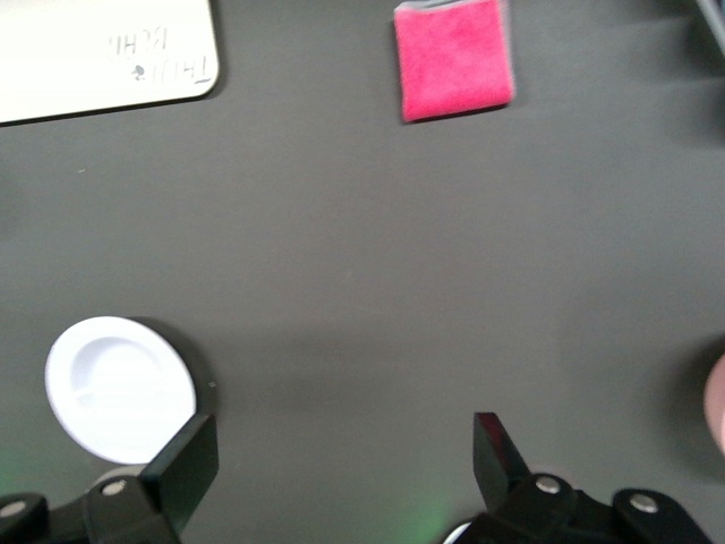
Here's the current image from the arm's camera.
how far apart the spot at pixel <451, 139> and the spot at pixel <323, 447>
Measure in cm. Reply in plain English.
Going straight from the spot at pixel <451, 139> to the spot at pixel <323, 447> covers 44.2 centimeters.
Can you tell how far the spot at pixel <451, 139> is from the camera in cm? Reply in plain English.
The distance between the lens and the spot at pixel <451, 139> is 50.6 centimeters.
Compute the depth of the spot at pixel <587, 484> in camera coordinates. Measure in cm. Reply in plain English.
The estimated depth of the spot at pixel <587, 484> from the camera is 57.3 centimeters.
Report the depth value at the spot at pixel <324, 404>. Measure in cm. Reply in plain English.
The distance from the camera to the spot at pixel <324, 404> is 60.1 centimeters.
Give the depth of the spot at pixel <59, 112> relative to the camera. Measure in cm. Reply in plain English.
The spot at pixel <59, 112> lies at roughly 55.8 centimeters from the camera.
